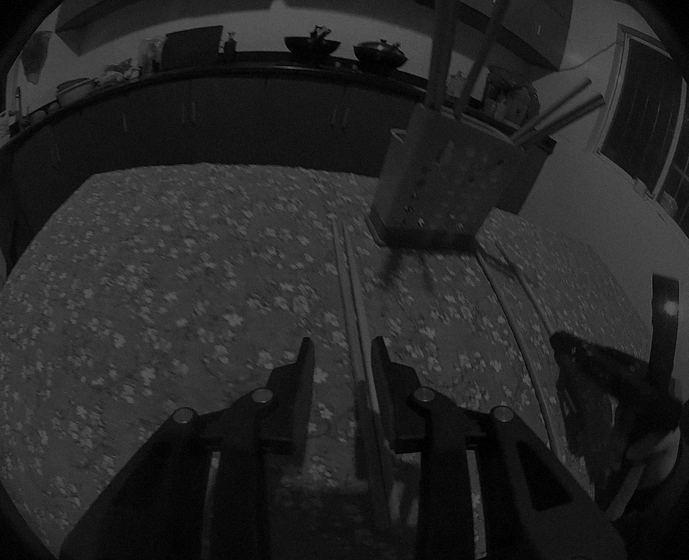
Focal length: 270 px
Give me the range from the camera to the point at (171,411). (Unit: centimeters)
I'd say 11.7 cm.
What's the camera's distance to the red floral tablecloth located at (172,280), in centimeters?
I'd say 18.1 cm.
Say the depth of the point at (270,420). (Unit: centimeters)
It's about 6.9 cm away.
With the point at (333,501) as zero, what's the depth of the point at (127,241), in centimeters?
Around 9.2 cm deeper.
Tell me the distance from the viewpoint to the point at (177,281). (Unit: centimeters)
The point at (177,281) sits about 18.2 cm away.
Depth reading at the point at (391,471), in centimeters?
Roughly 12.0 cm.
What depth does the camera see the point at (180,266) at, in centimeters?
Around 19.3 cm.
